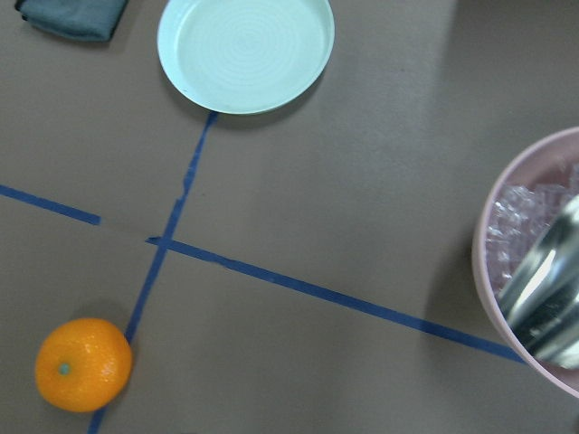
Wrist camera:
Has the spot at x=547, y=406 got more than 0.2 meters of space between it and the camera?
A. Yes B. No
A. Yes
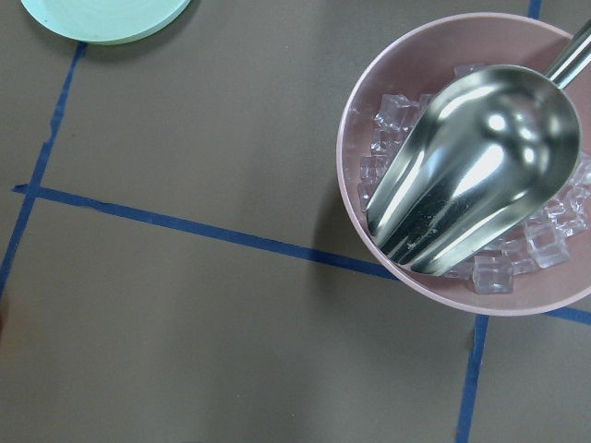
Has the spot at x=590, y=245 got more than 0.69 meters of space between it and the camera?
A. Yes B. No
B. No
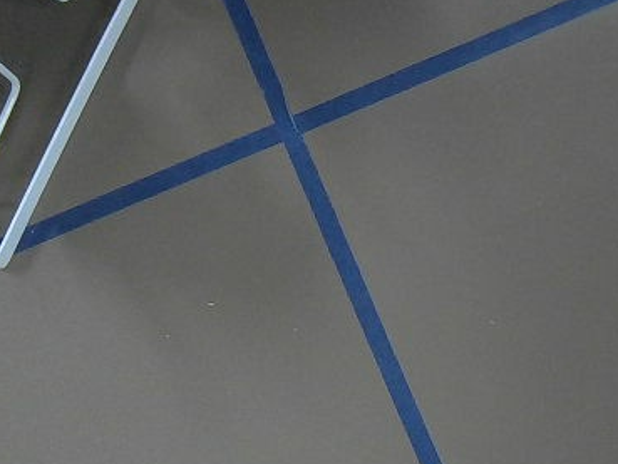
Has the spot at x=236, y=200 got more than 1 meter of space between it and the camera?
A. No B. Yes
A. No
